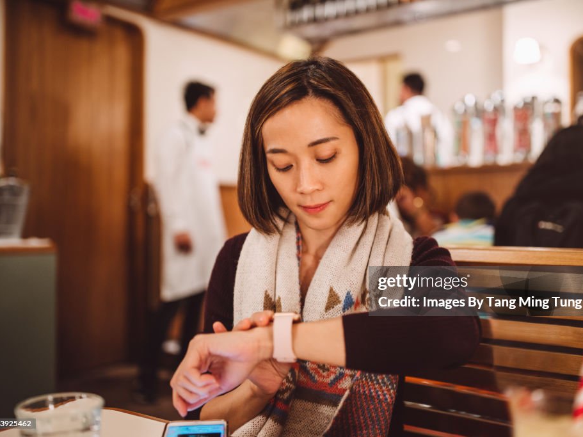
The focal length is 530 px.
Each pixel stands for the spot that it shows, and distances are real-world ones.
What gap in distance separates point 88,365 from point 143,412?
106 centimetres

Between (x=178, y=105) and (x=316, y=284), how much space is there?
3.47 meters

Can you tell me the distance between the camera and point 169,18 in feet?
12.9

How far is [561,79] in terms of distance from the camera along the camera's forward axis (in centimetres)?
383

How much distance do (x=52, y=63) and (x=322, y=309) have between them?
314 cm

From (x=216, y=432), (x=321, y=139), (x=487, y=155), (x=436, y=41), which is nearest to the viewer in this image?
(x=216, y=432)

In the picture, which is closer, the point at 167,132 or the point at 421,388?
the point at 421,388

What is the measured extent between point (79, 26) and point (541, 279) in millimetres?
3496

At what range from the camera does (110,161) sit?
3.80m

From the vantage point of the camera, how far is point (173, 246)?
10.4 feet

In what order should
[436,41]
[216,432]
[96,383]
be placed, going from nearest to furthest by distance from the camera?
[216,432]
[96,383]
[436,41]

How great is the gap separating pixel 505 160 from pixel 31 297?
2.43 meters

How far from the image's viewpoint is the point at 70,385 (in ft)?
11.0

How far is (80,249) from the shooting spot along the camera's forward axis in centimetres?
363

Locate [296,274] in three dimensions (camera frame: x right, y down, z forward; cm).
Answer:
(1, 11, 107)

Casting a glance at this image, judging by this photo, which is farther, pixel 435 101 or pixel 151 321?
pixel 435 101

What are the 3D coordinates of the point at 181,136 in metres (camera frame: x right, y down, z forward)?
(-0.64, -0.48, 3.14)

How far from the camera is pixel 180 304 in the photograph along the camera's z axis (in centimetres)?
315

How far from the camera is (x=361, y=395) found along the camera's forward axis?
976mm

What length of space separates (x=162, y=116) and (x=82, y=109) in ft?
2.06

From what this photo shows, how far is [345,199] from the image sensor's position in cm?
102

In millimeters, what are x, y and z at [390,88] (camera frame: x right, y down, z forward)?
(1029, -1356, 5554)

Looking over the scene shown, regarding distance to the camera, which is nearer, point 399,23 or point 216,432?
point 216,432
